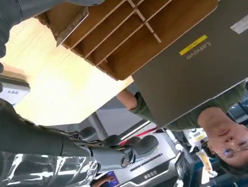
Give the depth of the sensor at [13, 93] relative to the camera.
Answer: 35.0 centimeters.
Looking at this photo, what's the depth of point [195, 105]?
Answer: 38.2 centimeters.
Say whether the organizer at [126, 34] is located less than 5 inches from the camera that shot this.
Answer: No.
